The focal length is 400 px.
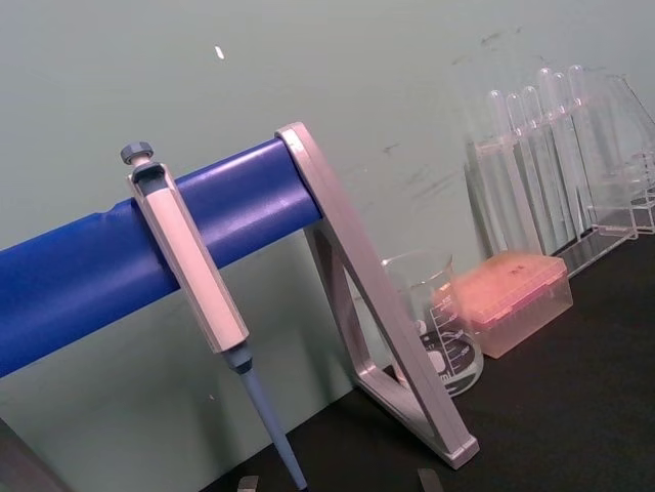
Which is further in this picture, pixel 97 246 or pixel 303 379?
pixel 303 379

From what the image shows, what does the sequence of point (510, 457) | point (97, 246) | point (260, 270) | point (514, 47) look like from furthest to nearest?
point (514, 47) > point (260, 270) > point (510, 457) > point (97, 246)

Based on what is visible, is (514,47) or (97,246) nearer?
(97,246)

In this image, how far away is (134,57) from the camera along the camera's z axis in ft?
1.302

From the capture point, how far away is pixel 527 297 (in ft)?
1.504

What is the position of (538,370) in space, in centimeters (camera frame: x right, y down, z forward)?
(21.4, 13.3, 40.8)

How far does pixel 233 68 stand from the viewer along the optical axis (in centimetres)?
43.3

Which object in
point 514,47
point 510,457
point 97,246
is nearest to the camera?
point 97,246

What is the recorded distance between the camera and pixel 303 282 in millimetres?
472

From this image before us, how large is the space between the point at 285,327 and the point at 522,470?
10.54 inches

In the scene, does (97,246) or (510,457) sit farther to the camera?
(510,457)

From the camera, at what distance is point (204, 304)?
233mm

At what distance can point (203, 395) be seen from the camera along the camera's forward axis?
43.6 cm

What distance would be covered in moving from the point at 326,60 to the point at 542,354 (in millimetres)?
405

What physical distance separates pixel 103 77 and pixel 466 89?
0.436 meters

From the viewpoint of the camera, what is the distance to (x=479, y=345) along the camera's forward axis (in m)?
0.443

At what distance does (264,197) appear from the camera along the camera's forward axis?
27.8 cm

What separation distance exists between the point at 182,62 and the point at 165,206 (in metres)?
0.250

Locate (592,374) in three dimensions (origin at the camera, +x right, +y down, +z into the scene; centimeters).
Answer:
(25.0, 12.8, 38.0)

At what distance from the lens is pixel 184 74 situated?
0.415 metres

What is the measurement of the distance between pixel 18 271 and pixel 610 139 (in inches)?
29.69

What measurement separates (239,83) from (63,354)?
325mm

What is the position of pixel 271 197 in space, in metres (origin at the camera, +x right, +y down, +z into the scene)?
(-0.040, -0.029, 0.280)
